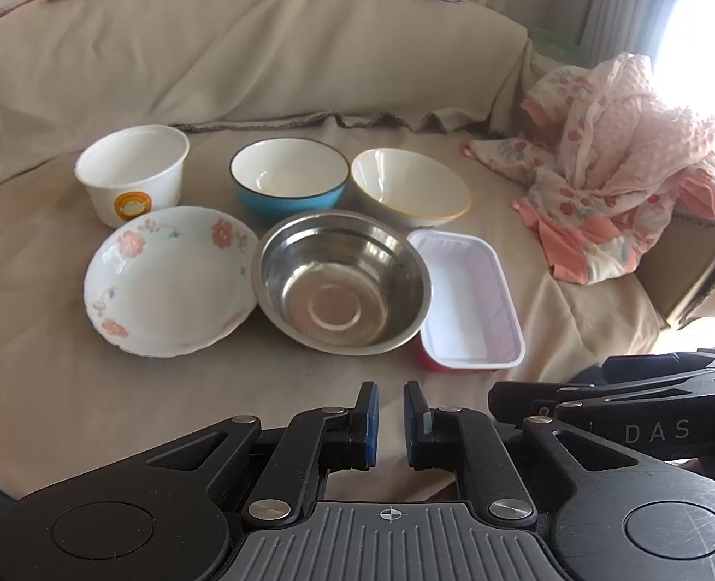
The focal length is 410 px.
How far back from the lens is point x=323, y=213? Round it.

Approximately 40 cm.

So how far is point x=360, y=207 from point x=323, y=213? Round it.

Approximately 6 cm.

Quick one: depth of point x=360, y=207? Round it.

Approximately 45 cm.

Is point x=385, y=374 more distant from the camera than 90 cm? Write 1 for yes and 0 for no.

0

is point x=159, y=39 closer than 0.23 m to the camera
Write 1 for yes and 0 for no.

0

